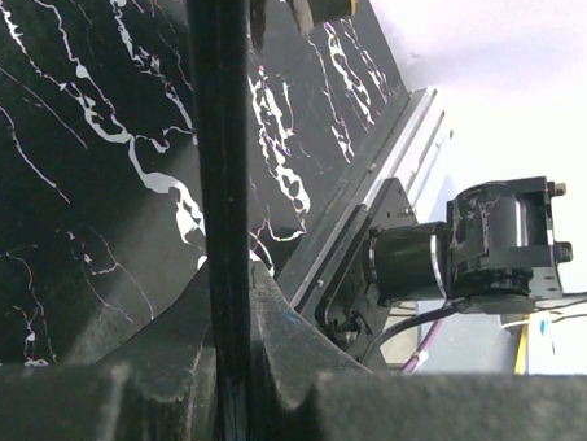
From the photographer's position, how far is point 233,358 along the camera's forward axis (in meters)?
0.082

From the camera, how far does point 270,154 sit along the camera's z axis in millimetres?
393

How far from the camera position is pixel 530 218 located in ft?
1.271

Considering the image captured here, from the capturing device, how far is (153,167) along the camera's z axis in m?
0.299

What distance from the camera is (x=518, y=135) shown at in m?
0.694

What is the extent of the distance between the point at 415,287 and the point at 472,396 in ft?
1.369

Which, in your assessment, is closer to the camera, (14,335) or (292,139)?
(14,335)

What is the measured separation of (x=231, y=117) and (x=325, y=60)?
1.464 feet

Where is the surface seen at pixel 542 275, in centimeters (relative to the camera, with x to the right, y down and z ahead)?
(15.7, 3.5, 37.3)

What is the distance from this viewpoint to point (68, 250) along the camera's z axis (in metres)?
0.248

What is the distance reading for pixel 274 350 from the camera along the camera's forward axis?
0.278 feet

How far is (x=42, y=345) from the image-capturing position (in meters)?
0.231

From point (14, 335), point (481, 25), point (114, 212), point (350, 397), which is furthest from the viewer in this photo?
point (481, 25)

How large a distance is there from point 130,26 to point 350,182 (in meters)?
0.243

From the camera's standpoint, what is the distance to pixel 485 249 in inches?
15.26

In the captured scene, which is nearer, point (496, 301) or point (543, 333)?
point (496, 301)

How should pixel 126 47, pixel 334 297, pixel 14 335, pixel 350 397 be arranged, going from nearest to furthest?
pixel 350 397 < pixel 14 335 < pixel 126 47 < pixel 334 297

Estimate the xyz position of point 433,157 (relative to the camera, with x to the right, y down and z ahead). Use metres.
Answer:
(0.159, -0.072, 0.659)

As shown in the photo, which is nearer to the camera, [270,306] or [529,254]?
[270,306]

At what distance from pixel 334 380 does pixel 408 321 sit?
1.541 ft

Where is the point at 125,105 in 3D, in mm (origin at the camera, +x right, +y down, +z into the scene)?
(-90, -61, 289)

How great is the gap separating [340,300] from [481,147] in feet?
1.288

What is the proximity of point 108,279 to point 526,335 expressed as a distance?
672 mm
